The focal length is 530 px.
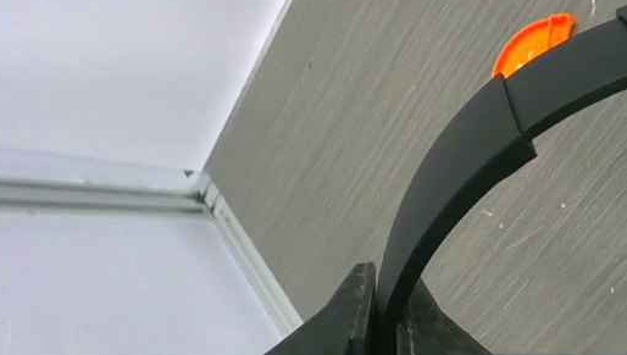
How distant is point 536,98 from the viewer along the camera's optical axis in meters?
0.088

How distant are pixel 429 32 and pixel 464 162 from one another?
436 mm

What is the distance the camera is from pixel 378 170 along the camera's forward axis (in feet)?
1.741

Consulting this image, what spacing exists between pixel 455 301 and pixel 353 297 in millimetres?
368

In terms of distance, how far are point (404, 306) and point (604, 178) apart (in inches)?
13.03

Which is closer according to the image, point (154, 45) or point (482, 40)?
point (482, 40)

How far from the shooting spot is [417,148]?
497mm

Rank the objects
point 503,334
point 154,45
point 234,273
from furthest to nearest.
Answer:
point 234,273, point 154,45, point 503,334

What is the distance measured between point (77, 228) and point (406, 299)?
65.3 centimetres

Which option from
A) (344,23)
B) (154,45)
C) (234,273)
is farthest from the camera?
(234,273)

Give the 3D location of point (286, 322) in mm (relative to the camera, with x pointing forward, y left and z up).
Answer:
(642, 31, -177)

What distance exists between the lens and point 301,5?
64.0 centimetres

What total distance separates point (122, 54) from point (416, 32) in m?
0.333

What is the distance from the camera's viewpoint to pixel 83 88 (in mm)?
636

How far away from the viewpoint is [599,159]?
37.0cm

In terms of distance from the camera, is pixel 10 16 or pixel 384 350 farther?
pixel 10 16

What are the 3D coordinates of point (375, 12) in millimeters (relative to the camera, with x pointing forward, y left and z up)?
(553, -66, 170)

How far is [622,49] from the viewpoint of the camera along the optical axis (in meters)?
0.082

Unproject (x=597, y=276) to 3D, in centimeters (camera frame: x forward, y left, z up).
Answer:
(36.3, -21.1, -7.3)

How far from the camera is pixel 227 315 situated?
2.223 feet

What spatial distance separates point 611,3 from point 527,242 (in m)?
0.194

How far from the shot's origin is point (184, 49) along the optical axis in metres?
0.664

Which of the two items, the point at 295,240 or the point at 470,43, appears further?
the point at 295,240
